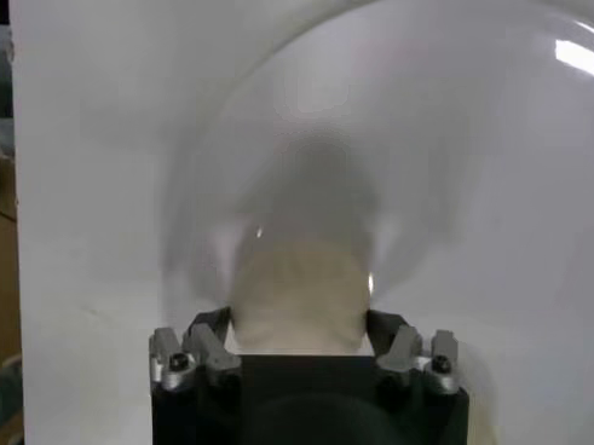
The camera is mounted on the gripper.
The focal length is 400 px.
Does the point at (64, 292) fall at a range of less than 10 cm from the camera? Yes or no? no
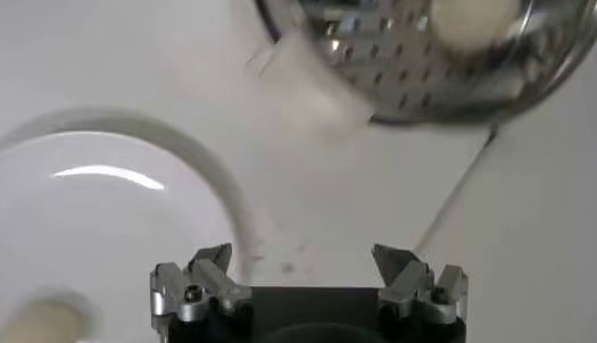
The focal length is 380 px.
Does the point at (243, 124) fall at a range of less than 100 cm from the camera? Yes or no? yes
